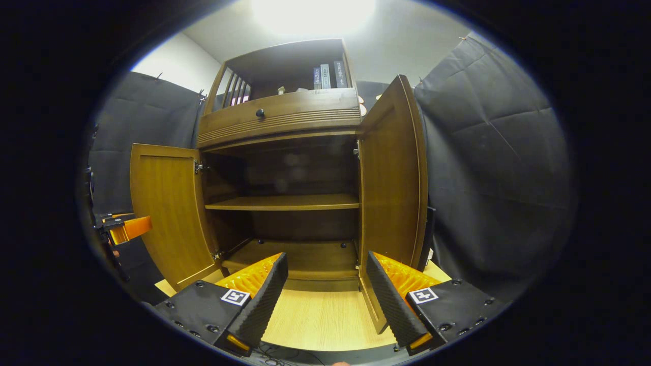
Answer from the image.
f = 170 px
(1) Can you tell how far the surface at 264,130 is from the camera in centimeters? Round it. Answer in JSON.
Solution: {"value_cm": 42}
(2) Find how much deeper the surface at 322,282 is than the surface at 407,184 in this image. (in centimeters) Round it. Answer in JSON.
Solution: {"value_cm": 39}
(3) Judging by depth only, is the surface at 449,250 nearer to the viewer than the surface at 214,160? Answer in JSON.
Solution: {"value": false}
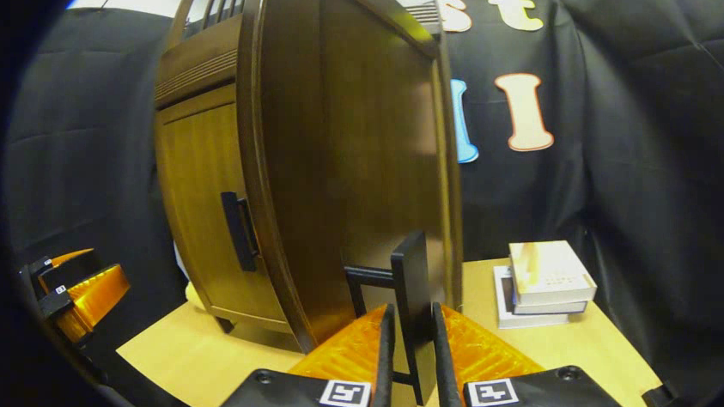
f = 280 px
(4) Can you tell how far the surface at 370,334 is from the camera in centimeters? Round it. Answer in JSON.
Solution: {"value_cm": 11}
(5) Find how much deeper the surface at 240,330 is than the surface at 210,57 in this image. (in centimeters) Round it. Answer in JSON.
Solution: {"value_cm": 25}
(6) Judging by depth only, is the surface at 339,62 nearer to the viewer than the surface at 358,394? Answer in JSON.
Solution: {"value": false}
